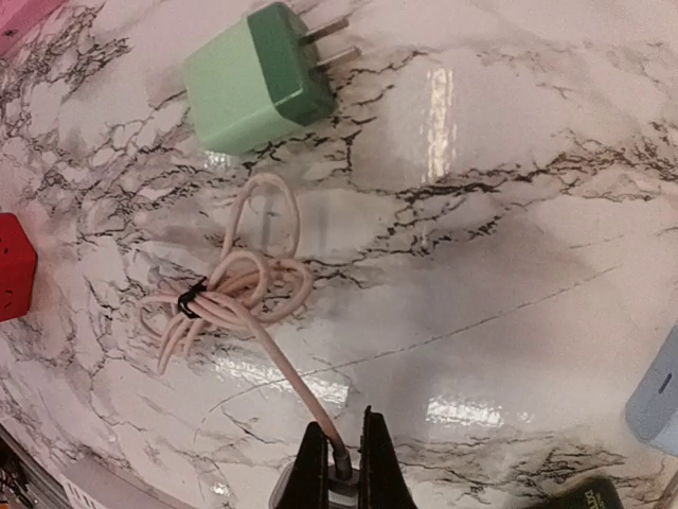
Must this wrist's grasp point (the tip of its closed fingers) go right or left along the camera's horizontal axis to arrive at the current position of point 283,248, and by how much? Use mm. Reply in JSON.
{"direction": "left", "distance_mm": 19}

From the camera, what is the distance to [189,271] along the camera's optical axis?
155 mm

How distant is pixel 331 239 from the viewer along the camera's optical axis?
132mm

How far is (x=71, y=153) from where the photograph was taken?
7.03 inches

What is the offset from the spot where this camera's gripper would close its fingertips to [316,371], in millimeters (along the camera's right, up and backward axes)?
(-7, 4, -47)

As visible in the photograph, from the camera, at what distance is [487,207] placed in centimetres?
11.3

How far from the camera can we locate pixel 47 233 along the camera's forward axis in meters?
0.196

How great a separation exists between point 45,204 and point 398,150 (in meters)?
0.229

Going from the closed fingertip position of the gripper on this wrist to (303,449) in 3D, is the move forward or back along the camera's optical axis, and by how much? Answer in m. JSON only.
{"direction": "back", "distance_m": 0.017}

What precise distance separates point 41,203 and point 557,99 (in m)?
0.292

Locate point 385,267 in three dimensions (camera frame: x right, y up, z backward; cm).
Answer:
(1.9, -0.5, -12.7)

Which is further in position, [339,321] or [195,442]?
[195,442]

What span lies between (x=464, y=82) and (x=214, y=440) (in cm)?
19.5

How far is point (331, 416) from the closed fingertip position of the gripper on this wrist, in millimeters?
50

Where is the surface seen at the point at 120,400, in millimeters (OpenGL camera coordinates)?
(-130, -92, -189)

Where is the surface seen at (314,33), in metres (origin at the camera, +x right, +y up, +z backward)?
(-0.006, 0.082, -0.121)

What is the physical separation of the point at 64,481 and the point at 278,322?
0.250 m

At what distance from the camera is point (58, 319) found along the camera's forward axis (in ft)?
0.665

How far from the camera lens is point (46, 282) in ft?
0.668

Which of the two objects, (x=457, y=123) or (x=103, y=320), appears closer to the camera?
(x=457, y=123)

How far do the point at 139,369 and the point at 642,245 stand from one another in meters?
0.239

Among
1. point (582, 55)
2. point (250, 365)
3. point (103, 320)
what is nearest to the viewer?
point (582, 55)

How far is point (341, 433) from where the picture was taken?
14.0 cm

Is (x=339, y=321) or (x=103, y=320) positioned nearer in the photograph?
(x=339, y=321)

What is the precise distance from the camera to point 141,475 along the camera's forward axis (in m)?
0.196

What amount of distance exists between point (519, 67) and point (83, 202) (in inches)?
8.80

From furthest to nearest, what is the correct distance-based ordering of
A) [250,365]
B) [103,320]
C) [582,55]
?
[103,320]
[250,365]
[582,55]
